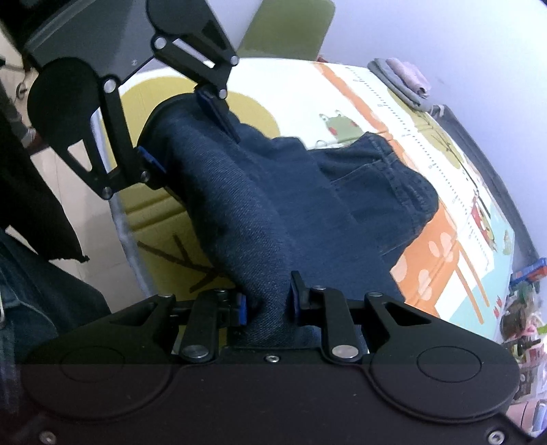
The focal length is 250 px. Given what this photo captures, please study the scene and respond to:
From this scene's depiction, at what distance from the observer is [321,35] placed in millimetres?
1185

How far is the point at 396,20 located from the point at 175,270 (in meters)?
2.324

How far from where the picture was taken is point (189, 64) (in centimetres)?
12.0

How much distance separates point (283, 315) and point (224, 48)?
15.1 centimetres

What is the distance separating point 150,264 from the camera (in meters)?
0.254

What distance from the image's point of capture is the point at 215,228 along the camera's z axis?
11.8cm

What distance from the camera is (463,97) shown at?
4.646ft

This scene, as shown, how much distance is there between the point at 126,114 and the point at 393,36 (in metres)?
2.191

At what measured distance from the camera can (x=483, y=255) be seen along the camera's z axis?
56.1cm

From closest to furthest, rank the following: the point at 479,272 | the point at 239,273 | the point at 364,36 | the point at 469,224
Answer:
the point at 239,273, the point at 479,272, the point at 469,224, the point at 364,36

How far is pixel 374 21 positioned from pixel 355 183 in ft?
6.933

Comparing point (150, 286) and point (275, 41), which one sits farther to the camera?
point (275, 41)

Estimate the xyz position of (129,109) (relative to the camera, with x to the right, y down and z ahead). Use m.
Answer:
(-0.218, -0.168, 0.334)

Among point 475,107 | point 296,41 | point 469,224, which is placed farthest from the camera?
point 475,107

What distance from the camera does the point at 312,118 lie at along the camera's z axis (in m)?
0.477

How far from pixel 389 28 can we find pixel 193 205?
2.326 metres

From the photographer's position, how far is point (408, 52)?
5.130ft

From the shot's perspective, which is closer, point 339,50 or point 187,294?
point 187,294

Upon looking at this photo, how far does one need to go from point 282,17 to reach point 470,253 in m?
1.361

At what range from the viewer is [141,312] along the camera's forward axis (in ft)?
0.242

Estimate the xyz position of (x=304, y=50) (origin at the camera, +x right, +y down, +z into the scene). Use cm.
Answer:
(19.6, -93.8, 122.9)

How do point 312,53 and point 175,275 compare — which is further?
point 312,53

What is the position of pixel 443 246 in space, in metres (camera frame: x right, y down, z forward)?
(0.378, 0.064, 0.468)
